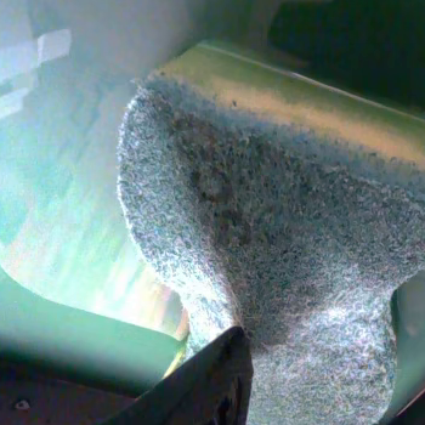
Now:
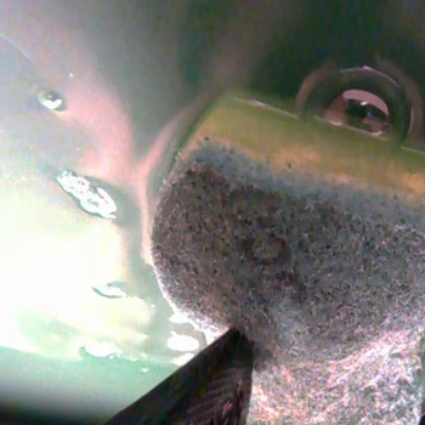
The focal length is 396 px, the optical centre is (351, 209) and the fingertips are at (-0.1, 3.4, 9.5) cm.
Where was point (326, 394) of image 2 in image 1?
[288, 350]
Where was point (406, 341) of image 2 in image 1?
[368, 306]
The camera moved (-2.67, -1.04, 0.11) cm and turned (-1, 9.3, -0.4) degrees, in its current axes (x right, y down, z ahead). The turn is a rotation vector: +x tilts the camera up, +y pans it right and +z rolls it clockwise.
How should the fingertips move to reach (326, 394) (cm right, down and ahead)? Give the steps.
Same point in image 1: (288, 350)
Lens distortion: small
Corrected for the turn = (288, 350) rotated by (1, -9.3, 0.4) degrees = (219, 347)
Disparity in x = 219 - 326 = -107 px
Pixels from centre = 219 - 351 = -132 px
Depth = (focal length * move right - pixels from centre * move ahead) / disparity = (396 * (-2.67) - (-132) * 0.11) / (-107) = (-1057.32 - (-14.52)) / (-107) = -1042.8 / (-107) = 9.7 cm
Right of the camera = (x - centre x) * depth / focal length = (326 - 351) * 9.7 / 396 = -0.6 cm
Down from the camera = (y - centre y) * depth / focal length = (394 - 209) * 9.7 / 396 = 4.5 cm
From the fingertips = (right, down, depth) - fingertips = (-0.6, 4.5, 9.7) - (-0.1, 3.4, 9.5) = (-0.5, 1.1, 0.2) cm
Between the fingers? maybe
